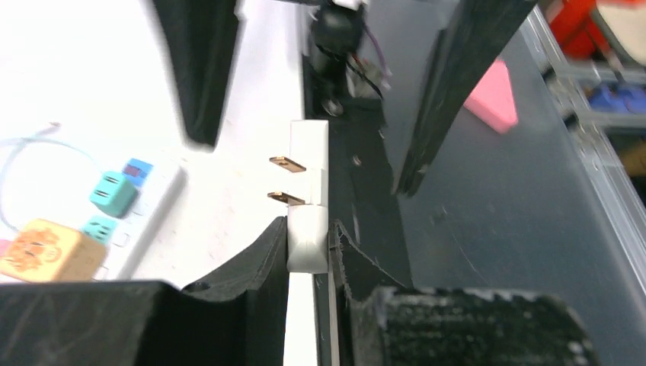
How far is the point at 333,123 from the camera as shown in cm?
53.8

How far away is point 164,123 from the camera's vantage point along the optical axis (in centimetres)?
49.3

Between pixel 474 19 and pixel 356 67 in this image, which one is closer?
pixel 474 19

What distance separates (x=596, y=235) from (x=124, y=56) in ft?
2.70

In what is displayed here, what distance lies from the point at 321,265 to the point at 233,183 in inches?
15.74

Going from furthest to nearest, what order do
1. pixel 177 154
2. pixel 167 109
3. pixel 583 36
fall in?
pixel 583 36
pixel 167 109
pixel 177 154

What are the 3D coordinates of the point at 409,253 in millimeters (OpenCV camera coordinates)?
(124, 93, 462)

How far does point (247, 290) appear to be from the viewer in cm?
6.9

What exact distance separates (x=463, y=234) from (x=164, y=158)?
0.45 m

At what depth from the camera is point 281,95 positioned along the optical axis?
55.1cm

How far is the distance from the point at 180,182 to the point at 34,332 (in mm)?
444

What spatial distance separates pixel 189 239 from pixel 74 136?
23.1 centimetres

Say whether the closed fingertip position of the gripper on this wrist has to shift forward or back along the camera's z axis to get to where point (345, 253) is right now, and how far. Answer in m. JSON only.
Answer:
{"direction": "back", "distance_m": 0.051}

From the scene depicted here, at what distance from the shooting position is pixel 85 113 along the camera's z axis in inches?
18.87

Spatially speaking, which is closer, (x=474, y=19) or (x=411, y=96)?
(x=474, y=19)

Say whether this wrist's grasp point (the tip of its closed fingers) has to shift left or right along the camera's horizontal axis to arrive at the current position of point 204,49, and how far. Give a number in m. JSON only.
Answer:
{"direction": "left", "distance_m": 0.039}

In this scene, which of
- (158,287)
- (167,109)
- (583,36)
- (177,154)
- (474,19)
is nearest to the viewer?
(158,287)

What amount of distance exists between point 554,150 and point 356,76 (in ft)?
1.26

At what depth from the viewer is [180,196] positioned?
0.45 metres

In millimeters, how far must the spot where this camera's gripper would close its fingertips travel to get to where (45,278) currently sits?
300

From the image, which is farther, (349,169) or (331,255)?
(349,169)

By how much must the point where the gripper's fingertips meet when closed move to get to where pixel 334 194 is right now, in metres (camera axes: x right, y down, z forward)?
(0.025, -0.007, 0.335)

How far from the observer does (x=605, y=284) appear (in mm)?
490

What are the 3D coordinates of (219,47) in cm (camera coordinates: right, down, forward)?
(-4.2, -5.7, 13.3)

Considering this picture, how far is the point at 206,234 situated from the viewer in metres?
0.43

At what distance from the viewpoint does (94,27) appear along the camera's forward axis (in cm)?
55.3

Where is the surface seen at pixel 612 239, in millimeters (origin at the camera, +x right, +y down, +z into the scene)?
(471, 84, 528)
